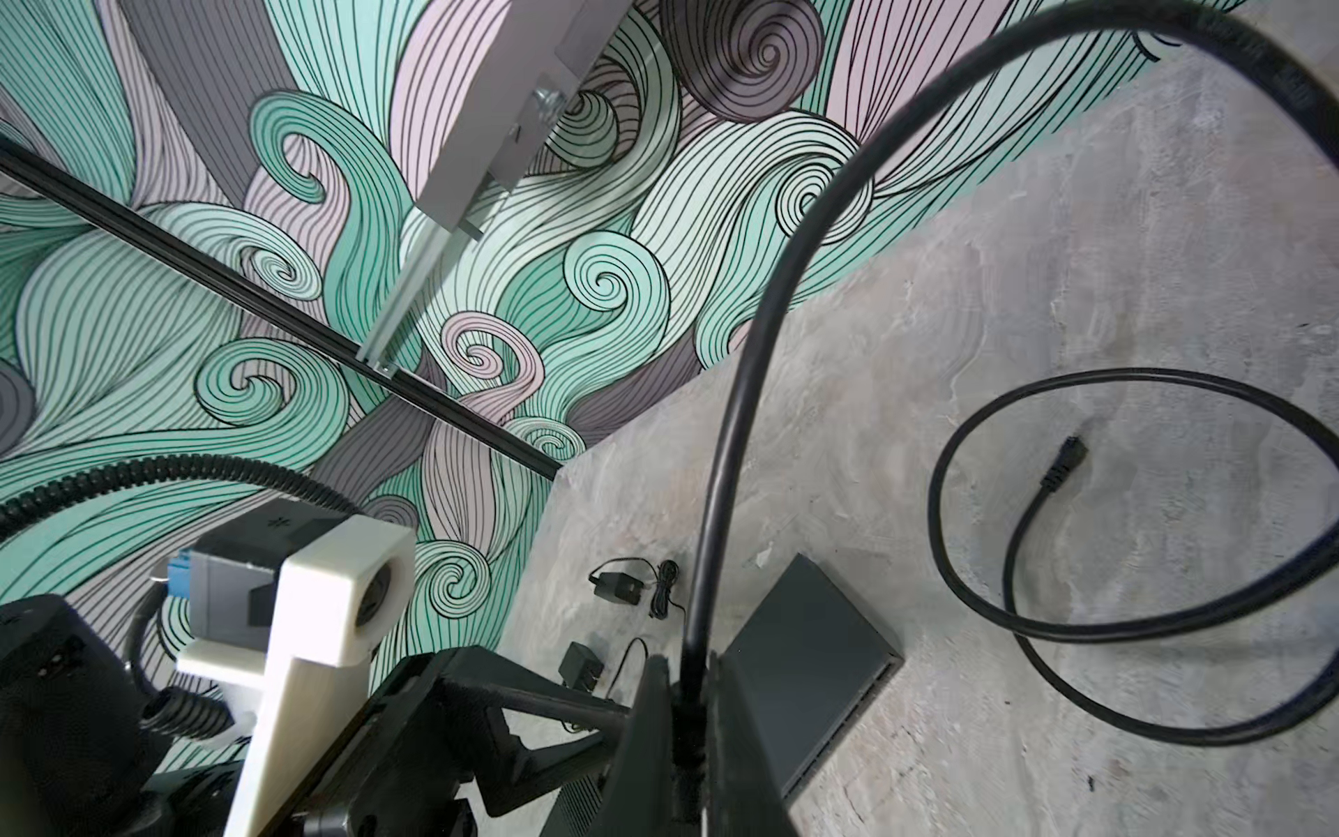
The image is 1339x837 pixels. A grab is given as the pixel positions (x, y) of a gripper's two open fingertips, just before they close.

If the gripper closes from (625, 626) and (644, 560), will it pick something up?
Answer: Yes

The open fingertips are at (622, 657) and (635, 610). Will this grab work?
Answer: No

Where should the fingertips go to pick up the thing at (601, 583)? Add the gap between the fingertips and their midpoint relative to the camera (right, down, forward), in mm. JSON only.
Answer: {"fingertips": [[612, 610], [624, 568]], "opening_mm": 46, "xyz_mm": [-83, 197, 556]}

